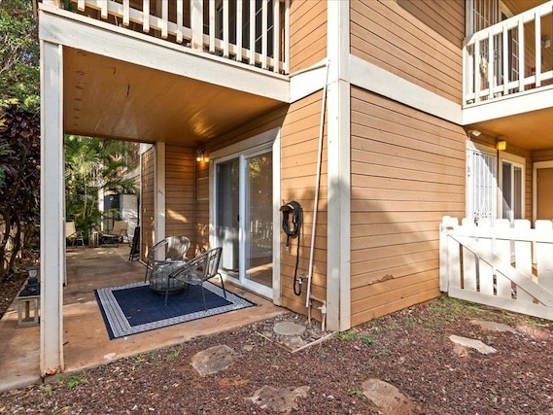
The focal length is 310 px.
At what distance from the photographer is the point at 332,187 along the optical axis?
3077mm

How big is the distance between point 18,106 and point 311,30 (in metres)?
3.99

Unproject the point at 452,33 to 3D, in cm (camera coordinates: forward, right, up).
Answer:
(454, 255, 252)

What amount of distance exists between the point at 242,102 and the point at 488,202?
444 cm

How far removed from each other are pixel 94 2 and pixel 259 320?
331 cm

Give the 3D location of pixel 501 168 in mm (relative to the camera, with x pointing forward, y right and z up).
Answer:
(5591, 4002, 693)

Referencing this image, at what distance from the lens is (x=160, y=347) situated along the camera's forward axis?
8.95 ft

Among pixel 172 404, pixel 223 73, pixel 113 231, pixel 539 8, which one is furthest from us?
pixel 113 231

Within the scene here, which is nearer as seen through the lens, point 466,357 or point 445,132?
point 466,357

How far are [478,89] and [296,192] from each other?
10.8ft

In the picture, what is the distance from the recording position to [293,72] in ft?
11.9

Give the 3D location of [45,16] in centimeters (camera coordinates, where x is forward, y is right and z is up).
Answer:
(227, -170, 140)

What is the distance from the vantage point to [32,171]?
176 inches

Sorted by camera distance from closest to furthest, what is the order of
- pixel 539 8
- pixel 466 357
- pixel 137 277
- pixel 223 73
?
pixel 466 357 < pixel 223 73 < pixel 539 8 < pixel 137 277

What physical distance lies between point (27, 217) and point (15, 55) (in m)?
6.17

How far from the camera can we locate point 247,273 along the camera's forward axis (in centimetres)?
464

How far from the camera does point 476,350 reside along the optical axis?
2.76 metres

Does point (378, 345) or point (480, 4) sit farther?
point (480, 4)

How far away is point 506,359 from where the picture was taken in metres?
2.60

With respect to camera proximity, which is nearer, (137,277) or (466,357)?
(466,357)

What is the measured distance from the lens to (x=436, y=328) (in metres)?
3.24

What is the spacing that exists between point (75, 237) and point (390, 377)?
936 cm

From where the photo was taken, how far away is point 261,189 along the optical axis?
14.1ft
